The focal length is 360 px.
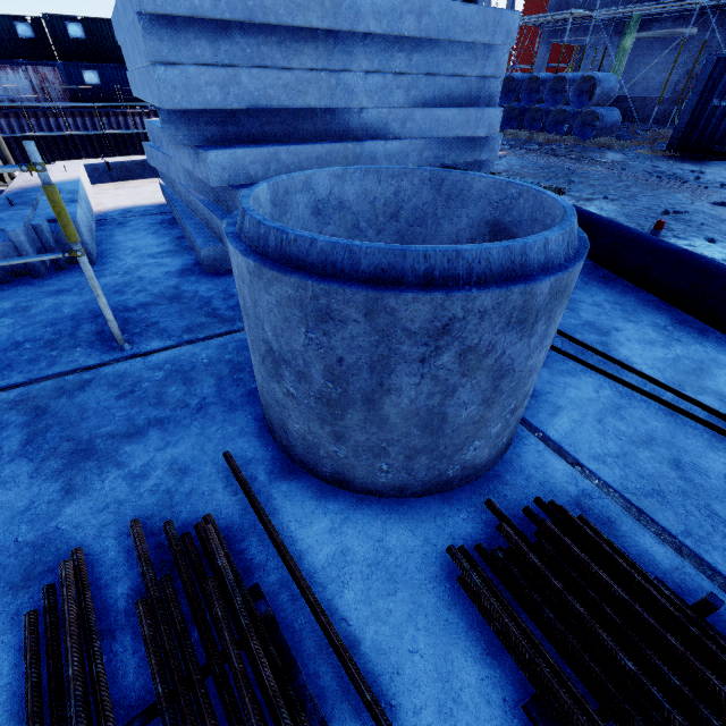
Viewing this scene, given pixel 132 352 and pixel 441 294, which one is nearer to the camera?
pixel 441 294

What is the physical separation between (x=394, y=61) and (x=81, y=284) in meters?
4.01

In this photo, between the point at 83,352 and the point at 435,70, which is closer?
the point at 83,352

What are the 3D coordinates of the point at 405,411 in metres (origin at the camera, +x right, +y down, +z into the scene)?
(0.17, 0.20, 1.49)

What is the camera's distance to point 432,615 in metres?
1.46

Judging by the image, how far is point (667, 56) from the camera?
2103 cm

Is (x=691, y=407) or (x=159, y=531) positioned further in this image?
(x=691, y=407)

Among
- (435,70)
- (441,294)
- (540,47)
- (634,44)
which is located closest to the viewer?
(441,294)

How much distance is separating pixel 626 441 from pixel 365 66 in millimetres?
4131

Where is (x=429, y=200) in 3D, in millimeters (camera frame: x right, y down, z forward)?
(446, -1094, 2439)

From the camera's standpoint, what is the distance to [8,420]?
7.36 feet

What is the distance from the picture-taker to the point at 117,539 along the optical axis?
5.49ft

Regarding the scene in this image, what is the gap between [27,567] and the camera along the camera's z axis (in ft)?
5.15

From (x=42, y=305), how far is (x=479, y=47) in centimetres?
537

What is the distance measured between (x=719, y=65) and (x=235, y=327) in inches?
619

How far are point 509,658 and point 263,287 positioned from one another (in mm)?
1671

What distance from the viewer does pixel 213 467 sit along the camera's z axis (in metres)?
1.99

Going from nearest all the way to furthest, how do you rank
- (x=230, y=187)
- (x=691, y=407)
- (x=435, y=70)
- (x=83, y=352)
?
(x=691, y=407)
(x=83, y=352)
(x=230, y=187)
(x=435, y=70)

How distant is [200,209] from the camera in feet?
14.2

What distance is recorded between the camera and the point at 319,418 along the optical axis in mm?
1633

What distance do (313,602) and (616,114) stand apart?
19.5m

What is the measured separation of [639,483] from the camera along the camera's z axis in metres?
1.96

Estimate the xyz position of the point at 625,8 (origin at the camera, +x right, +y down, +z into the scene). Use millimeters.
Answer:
(11535, -15572, 15945)
